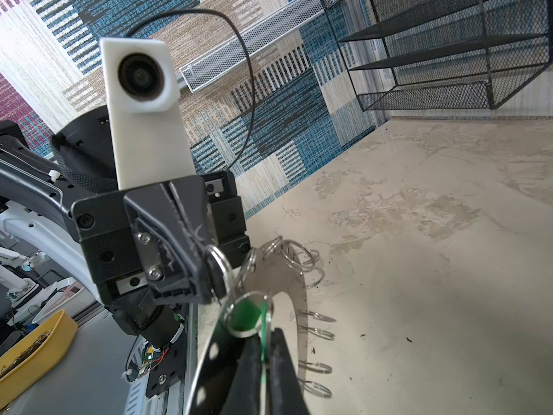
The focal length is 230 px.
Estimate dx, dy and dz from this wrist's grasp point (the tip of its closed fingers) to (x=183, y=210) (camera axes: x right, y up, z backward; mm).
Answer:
(-40, 48, -19)

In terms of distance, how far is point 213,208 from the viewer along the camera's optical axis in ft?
0.56

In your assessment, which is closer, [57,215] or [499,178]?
[57,215]

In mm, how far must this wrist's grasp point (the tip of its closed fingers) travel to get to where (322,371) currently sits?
240

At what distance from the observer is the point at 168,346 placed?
422 millimetres

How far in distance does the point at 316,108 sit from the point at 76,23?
0.63 m

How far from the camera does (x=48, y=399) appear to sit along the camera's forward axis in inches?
19.22

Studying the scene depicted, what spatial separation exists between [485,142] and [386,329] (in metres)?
0.40

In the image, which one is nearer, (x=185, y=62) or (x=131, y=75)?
(x=131, y=75)

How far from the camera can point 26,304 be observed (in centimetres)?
95.6

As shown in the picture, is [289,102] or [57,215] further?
[289,102]

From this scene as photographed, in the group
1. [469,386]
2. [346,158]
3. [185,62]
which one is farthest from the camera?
[346,158]

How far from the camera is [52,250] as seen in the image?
12.62 inches

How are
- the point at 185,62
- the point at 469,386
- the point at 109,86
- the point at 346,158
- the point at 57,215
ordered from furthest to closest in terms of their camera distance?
1. the point at 346,158
2. the point at 185,62
3. the point at 57,215
4. the point at 469,386
5. the point at 109,86

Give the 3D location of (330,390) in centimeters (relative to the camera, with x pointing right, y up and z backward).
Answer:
(6.0, -19.1, -26.6)

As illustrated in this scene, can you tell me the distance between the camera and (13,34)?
1.544 ft

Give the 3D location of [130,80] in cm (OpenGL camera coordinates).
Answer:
(-7.6, 6.2, -11.7)

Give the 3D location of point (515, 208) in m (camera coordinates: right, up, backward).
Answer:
(0.316, 0.000, -0.327)

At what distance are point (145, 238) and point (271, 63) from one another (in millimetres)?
654

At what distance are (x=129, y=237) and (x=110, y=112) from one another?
0.218 ft

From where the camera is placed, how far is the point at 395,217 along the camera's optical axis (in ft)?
1.37

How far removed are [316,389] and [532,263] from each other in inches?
10.66

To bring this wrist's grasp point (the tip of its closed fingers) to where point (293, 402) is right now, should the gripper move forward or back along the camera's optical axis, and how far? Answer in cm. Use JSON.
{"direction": "back", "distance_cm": 3.5}

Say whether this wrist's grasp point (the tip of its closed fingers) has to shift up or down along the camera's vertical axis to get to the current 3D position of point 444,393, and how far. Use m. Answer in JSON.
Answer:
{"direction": "down", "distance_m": 0.110}

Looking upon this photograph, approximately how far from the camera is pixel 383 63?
57.5cm

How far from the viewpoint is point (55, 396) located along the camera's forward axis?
48.5cm

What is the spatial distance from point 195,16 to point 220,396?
72.2 cm
